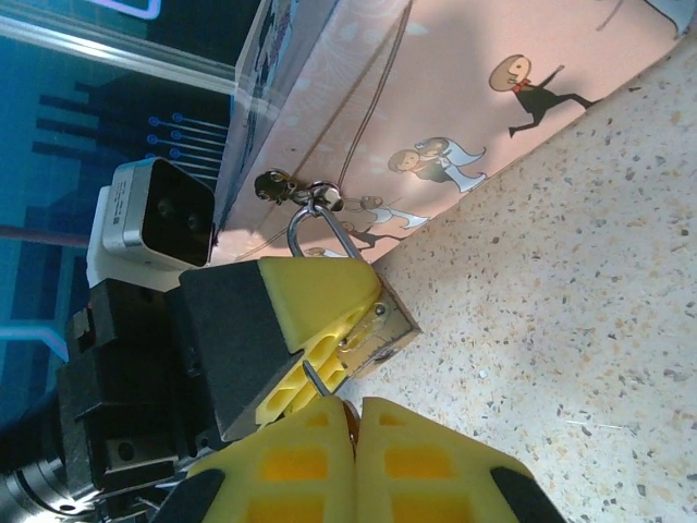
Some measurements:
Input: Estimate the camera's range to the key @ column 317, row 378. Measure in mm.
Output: around 143 millimeters
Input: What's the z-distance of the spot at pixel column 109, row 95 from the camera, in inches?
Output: around 29.2 inches
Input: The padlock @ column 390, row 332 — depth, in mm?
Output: around 144 millimeters
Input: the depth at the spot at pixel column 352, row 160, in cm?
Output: around 15.9 centimeters
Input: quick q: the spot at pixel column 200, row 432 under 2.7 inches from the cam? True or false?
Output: false
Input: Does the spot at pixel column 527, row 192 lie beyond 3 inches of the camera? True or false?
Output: true
